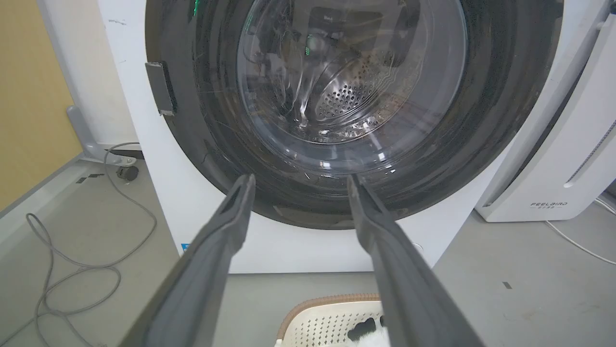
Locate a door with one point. (500, 96)
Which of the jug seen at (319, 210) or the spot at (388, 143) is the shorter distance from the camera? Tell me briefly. No jug in view, so I can't say.
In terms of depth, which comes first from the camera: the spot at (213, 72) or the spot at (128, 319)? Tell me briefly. The spot at (213, 72) is in front.
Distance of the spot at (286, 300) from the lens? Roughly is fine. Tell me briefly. I'd say 53 cm.
